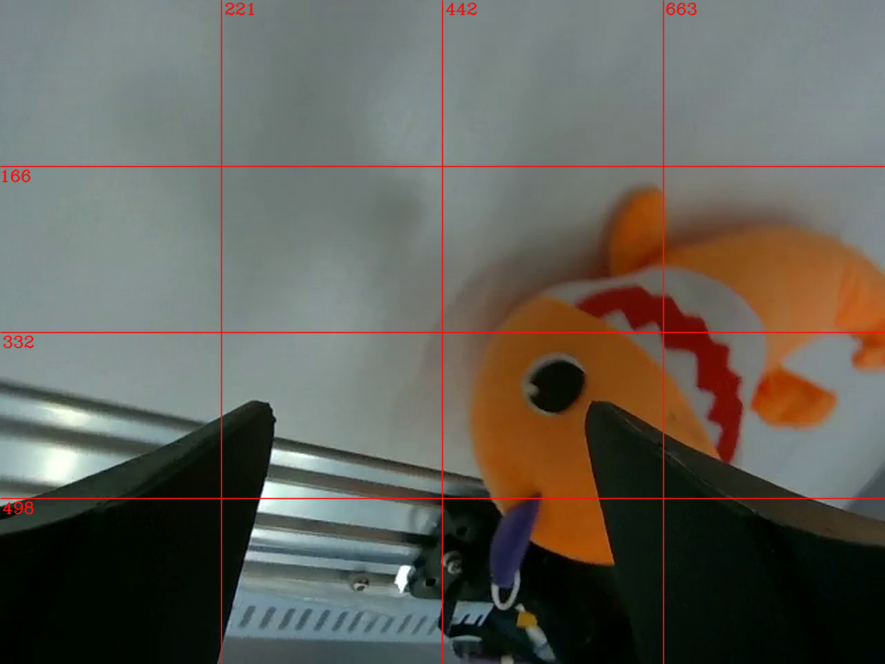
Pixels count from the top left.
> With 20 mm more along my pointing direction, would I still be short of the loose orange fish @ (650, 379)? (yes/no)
Yes.
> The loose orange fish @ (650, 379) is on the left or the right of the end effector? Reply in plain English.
Right, as far as I can tell.
